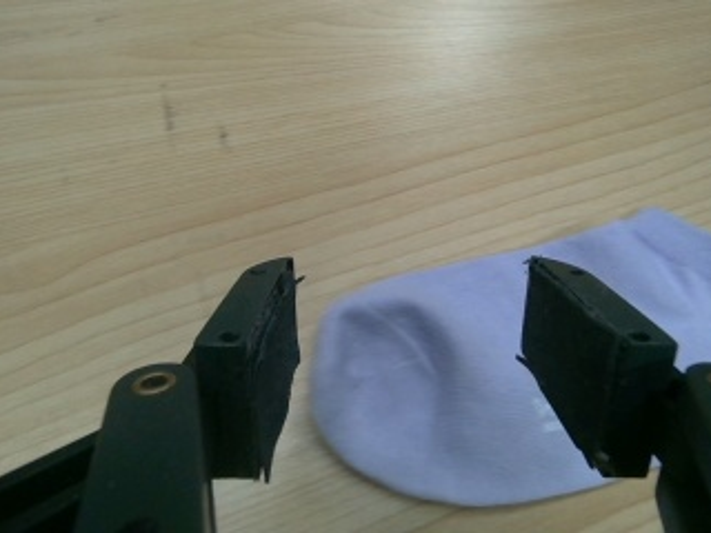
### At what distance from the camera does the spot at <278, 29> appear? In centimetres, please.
about 23.9 cm

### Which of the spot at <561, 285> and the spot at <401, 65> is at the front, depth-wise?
the spot at <561, 285>

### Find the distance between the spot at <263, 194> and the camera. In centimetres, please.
about 19.1 cm

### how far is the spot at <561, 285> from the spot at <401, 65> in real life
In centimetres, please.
about 17.6 cm

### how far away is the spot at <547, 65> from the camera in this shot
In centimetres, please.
about 23.9 cm

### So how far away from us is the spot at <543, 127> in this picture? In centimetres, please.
about 21.8 cm

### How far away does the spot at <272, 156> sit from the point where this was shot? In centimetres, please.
about 20.1 cm

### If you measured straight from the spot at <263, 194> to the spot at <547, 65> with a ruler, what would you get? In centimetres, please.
about 15.8 cm

